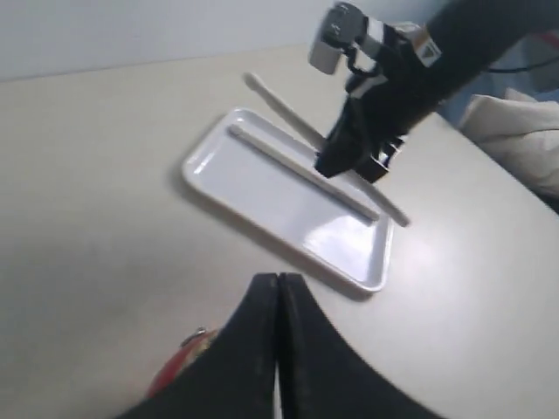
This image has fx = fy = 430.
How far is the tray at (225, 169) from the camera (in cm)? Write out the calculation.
Real span ≈ 26.9 cm
Opposite edges: (205, 138), (389, 252)
Span in pixels = √((389 − 205)² + (252 − 138)²) = 216 px
Depth = focal length × real span ÷ span in pixels = 430 × 26.9 ÷ 216 = 53.6 cm
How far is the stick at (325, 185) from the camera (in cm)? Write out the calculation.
Real span ≈ 23.6 cm
Opposite edges: (230, 125), (378, 218)
Span in pixels = √((378 − 230)² + (218 − 125)²) = 175 px
Depth = focal length × real span ÷ span in pixels = 430 × 23.6 ÷ 175 = 58.0 cm
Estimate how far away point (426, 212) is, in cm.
65.5
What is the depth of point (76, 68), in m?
0.522
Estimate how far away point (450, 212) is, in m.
0.686
